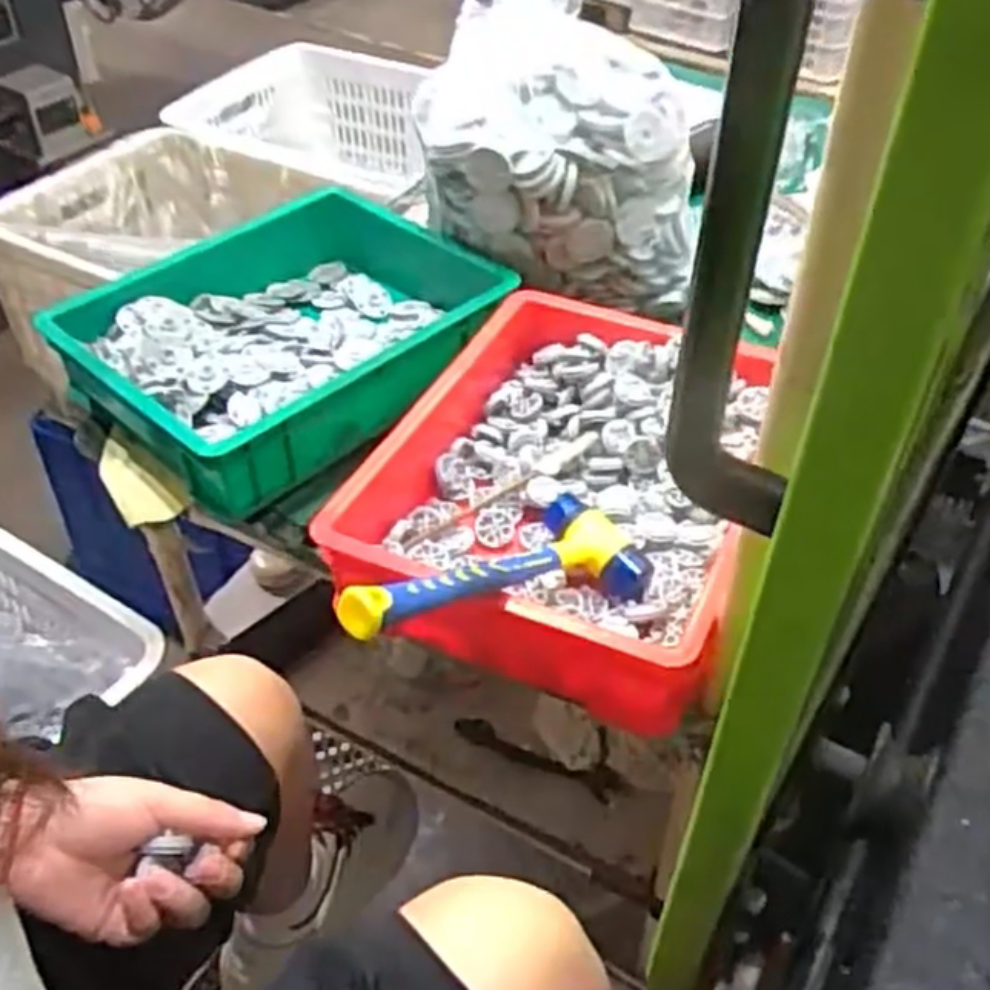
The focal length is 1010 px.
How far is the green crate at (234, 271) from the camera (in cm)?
92.6
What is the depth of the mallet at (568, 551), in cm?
63.4
